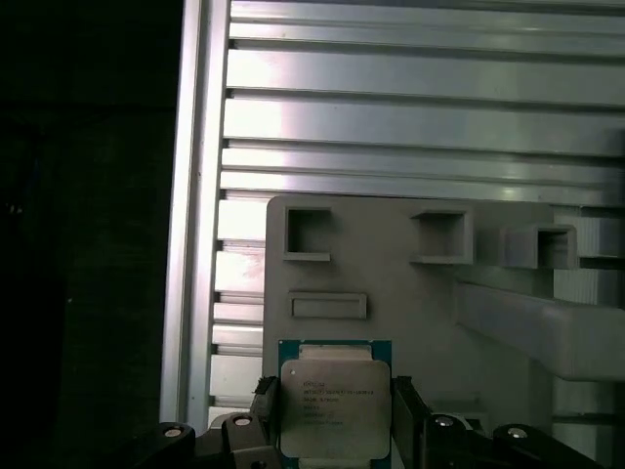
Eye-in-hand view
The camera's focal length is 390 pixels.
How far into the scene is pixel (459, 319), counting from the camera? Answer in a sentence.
Looking through the camera, pixel (459, 319) is about 28.2 centimeters away.
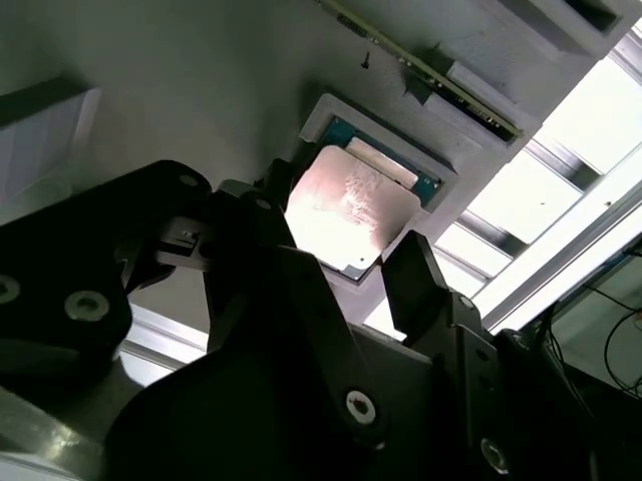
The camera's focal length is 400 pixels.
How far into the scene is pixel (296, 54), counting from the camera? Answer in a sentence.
Looking through the camera, pixel (296, 54) is about 13.2 centimeters away.
